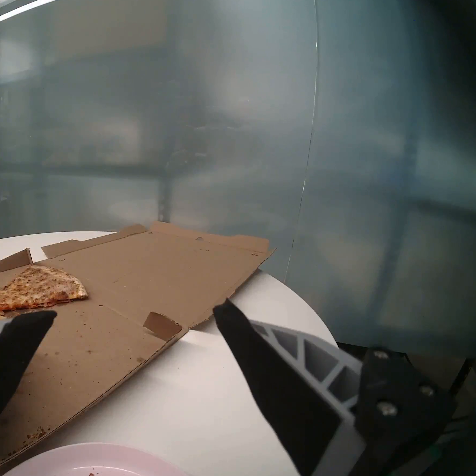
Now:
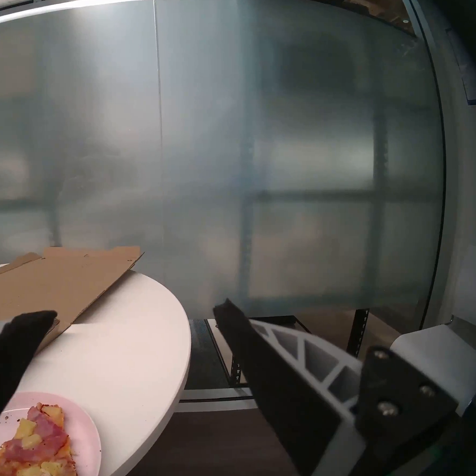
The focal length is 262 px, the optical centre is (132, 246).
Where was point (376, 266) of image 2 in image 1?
out of view
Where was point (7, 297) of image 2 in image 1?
[111, 273]
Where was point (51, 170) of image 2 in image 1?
[173, 136]
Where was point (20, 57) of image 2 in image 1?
[151, 6]
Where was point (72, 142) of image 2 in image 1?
[202, 104]
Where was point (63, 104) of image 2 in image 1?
[197, 59]
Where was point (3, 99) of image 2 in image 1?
[129, 52]
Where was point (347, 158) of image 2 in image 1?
out of view
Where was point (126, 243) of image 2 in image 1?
[246, 232]
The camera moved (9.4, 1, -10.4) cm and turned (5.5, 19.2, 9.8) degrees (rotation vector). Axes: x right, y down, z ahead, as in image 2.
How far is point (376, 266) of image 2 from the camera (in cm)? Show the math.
In image 1: out of view, so can't triangulate
Depth by eye: about 94.9 cm
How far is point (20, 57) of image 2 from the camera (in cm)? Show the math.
In image 1: (151, 6)
Lens distortion: too large to triangulate
Depth by eye: about 88.5 cm
